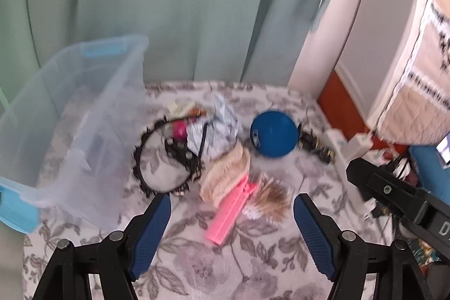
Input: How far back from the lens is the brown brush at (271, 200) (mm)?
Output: ~282 mm
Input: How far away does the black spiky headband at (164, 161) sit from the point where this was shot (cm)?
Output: ~32.6 cm
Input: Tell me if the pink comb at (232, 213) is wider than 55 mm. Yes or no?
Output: No
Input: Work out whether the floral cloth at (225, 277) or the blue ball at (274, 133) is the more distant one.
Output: The blue ball
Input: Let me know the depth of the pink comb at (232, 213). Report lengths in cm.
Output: ~26.2 cm
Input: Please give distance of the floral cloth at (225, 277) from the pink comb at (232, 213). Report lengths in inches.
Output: ~3.6 in
